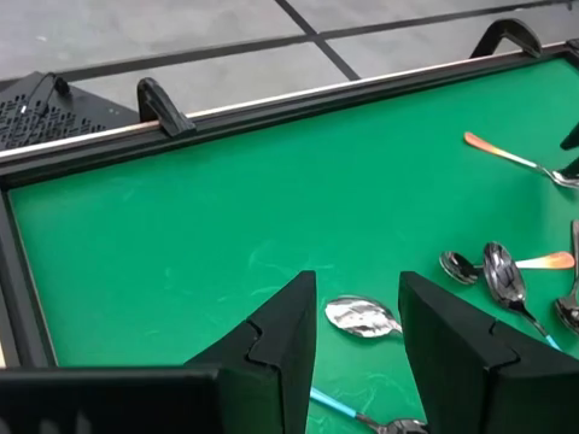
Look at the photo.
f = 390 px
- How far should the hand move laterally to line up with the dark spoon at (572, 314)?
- 21.3 cm to the right.
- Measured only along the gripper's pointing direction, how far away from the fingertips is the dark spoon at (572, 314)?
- 20.2 cm.
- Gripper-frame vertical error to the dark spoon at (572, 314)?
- 14.2 cm down.
